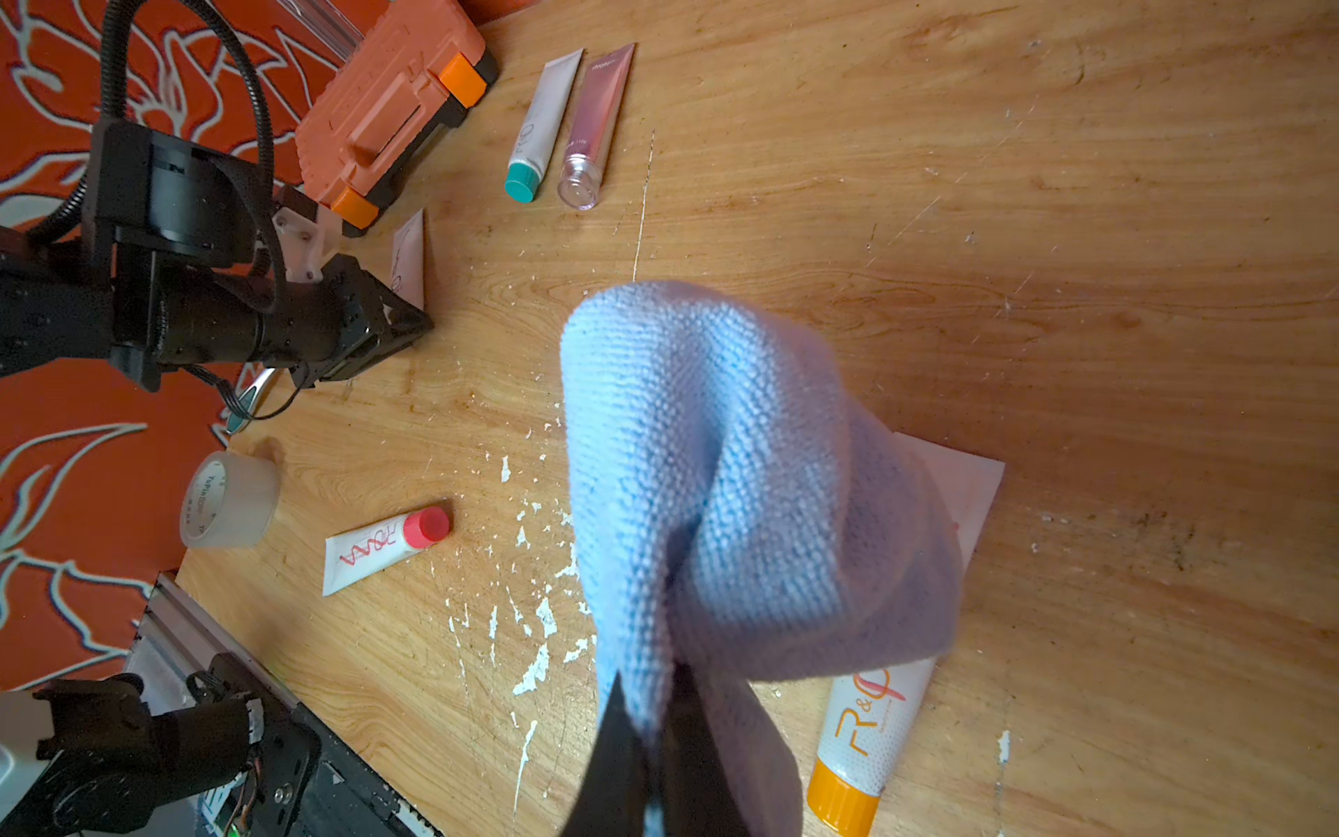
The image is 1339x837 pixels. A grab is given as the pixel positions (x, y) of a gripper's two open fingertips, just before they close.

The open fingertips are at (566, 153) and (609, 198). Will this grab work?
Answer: Yes

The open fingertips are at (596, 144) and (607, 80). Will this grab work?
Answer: No

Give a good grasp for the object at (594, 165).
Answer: [[559, 161], [634, 134]]

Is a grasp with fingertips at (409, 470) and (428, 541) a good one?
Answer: No

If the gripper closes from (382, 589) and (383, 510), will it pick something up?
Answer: Yes

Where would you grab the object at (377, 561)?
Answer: [[379, 587], [386, 513]]

